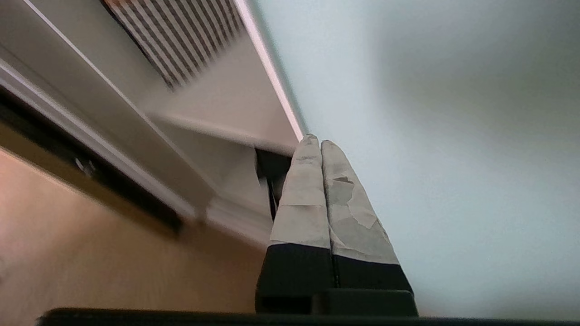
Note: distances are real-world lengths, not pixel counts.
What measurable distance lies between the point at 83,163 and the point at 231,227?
497 mm

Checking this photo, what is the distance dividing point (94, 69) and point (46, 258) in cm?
110.3

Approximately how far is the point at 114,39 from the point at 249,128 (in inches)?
15.40

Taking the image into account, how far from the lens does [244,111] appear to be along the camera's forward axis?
61.3 cm

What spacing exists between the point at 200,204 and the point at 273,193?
0.893ft

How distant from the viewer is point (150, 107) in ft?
2.404

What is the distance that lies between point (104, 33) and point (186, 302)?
0.837m

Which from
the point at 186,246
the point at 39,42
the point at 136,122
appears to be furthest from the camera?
the point at 186,246

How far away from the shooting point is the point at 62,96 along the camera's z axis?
2.009 ft

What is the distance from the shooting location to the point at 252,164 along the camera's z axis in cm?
113.4

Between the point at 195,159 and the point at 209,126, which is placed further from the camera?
the point at 195,159

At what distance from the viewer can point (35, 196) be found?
1558 mm

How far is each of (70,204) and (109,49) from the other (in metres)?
1.141

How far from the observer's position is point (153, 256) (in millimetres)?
1126

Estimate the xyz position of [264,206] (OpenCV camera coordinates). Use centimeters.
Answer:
(-9.1, 14.9, 102.2)

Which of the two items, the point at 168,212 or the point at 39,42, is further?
the point at 168,212

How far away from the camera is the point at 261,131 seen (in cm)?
56.7

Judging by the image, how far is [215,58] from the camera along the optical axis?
2.481 feet

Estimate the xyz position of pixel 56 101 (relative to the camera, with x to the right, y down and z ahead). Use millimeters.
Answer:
(-491, -131, 607)

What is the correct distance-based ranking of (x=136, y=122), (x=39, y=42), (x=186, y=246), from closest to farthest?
1. (x=39, y=42)
2. (x=136, y=122)
3. (x=186, y=246)

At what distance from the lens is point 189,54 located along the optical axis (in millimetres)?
707

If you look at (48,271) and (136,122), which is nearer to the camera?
(136,122)

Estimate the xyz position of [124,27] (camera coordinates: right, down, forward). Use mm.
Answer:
(-357, -293, 621)
